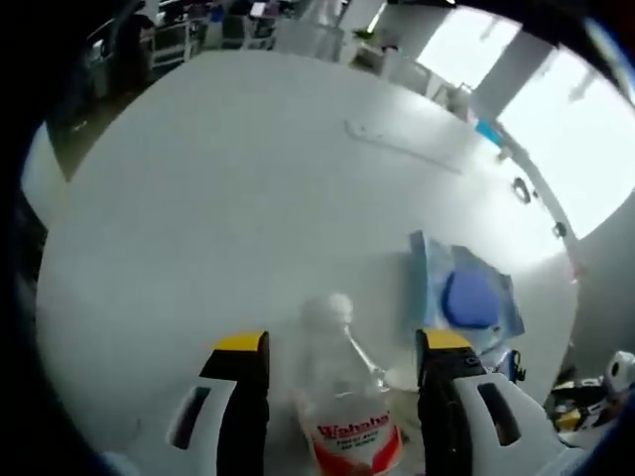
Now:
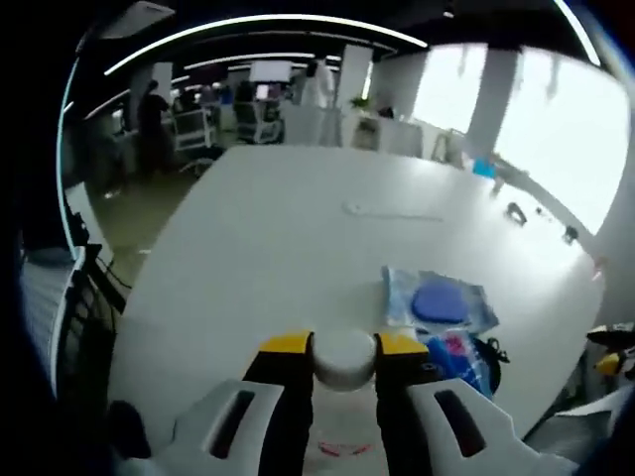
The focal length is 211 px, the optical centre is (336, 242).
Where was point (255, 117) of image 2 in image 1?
[243, 31]
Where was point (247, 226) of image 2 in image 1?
[192, 139]
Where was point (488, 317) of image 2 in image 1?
[515, 322]
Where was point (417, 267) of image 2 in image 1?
[444, 234]
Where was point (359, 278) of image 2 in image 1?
[369, 243]
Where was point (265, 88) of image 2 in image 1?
[261, 6]
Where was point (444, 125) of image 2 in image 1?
[449, 78]
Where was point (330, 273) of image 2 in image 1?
[321, 228]
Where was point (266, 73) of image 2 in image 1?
out of view
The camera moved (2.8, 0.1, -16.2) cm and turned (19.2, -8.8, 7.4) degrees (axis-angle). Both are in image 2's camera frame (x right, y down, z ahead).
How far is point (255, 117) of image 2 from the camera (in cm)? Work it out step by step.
Match in image 1: (243, 31)
Lens distortion: too large to triangulate
Estimated depth ≈ 203.6 cm
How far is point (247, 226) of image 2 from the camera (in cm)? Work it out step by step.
Match in image 1: (192, 139)
Lens distortion: too large to triangulate
Estimated depth ≈ 41.3 cm
